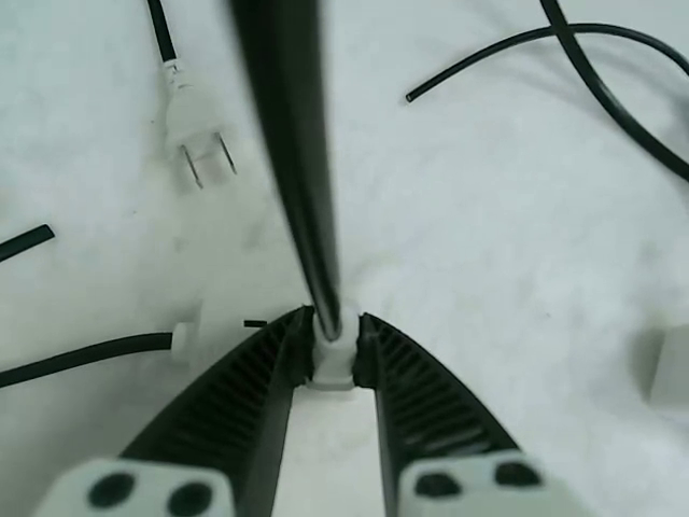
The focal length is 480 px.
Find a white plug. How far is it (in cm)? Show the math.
Position in the image: (331, 367)
Edge pixels: (315, 345), (357, 348)
Size in the image = √((357 − 315)² + (348 − 345)²) = 42 px
Actual size ≈ 1.1 cm
Depth = focal length × actual size ÷ size in the image = 480 × 1.1 ÷ 42 = 12.6 cm
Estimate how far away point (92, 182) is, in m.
0.168
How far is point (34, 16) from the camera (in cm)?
18.6
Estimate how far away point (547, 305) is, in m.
0.168
